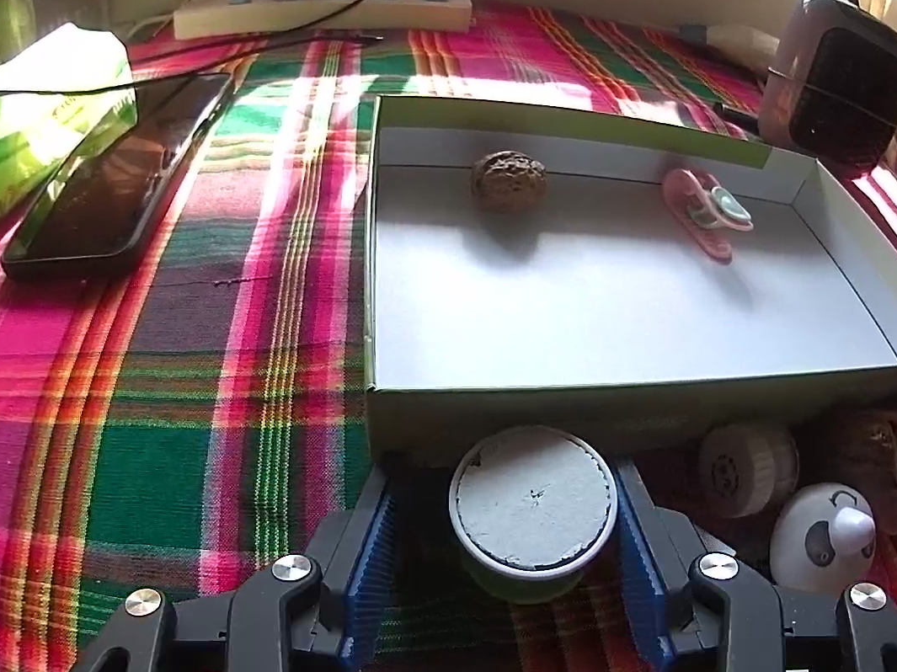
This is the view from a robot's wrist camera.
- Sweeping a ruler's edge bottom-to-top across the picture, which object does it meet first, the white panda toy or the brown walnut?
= the white panda toy
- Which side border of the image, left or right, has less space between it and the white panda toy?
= right
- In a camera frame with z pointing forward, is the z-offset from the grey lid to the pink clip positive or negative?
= positive
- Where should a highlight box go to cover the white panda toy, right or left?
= right
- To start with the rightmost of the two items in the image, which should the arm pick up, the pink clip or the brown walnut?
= the pink clip
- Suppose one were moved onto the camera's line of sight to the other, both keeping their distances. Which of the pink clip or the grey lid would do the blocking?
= the grey lid
